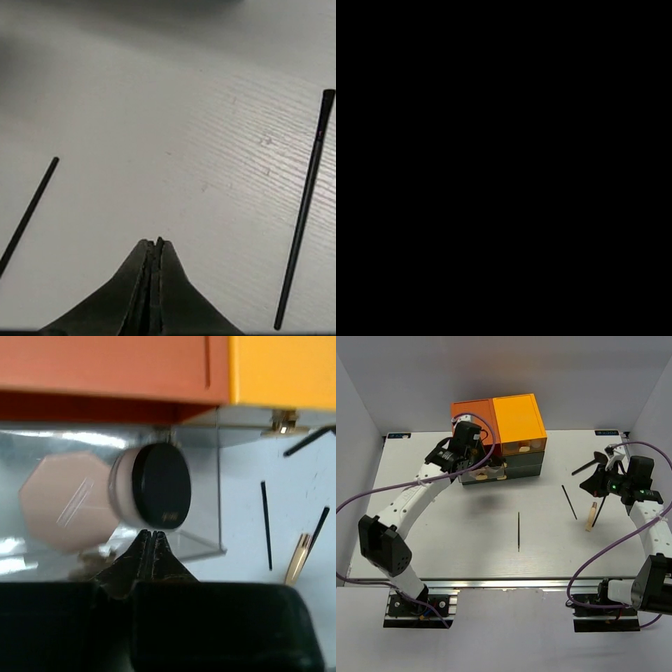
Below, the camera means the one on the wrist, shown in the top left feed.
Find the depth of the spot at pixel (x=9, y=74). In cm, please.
It's roughly 44.2 cm from the lens.

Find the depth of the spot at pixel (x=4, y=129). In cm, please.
It's roughly 43.0 cm from the lens.

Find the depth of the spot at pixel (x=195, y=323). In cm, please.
It's roughly 8.1 cm from the lens.

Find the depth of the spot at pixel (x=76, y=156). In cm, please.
It's roughly 39.1 cm from the lens.

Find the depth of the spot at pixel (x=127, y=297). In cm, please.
It's roughly 9.5 cm from the lens.

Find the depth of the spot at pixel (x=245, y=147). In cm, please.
It's roughly 33.4 cm from the lens.

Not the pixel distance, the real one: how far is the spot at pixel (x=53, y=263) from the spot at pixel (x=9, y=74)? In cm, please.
I get 18.6 cm.

